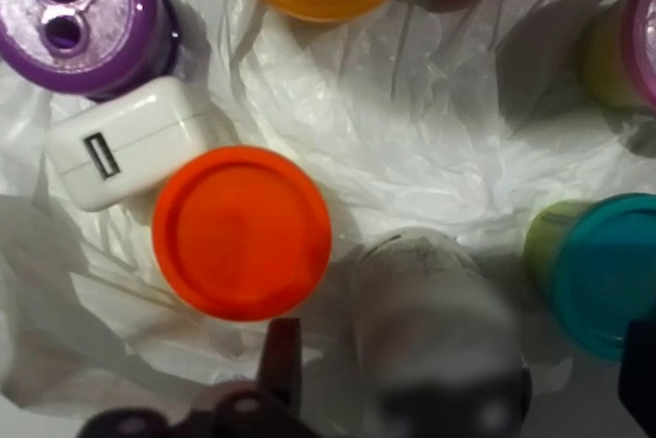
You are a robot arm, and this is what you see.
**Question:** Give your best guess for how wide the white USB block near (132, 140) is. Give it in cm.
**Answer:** About 2.7 cm.

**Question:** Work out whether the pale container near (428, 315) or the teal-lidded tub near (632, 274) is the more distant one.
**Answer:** I'd go with the teal-lidded tub.

